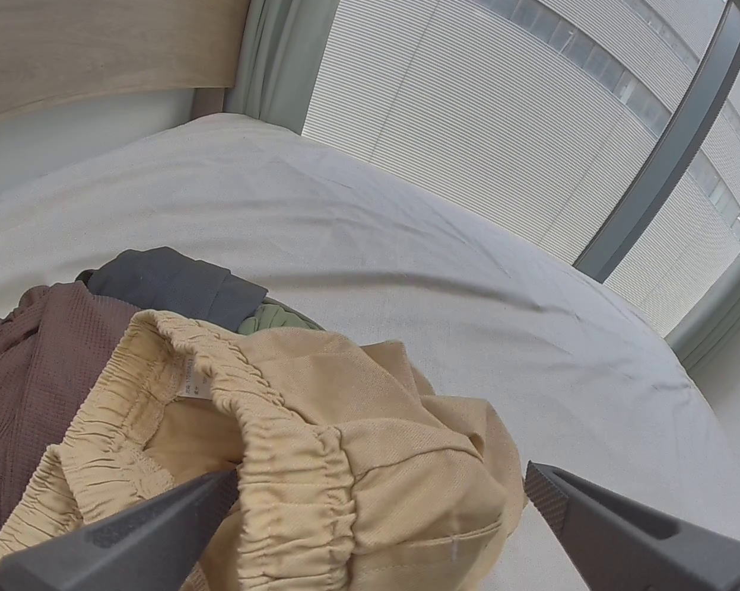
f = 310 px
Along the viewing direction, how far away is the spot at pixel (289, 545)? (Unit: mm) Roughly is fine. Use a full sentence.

The photo places the spot at pixel (289, 545) at a depth of 59 millimeters.

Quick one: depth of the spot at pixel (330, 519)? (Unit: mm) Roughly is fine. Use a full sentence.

By my estimate, the spot at pixel (330, 519) is 68 millimeters from the camera.

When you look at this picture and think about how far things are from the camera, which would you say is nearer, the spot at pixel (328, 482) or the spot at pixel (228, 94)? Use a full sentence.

Of the spot at pixel (328, 482) and the spot at pixel (228, 94), the lower depth value goes to the spot at pixel (328, 482).

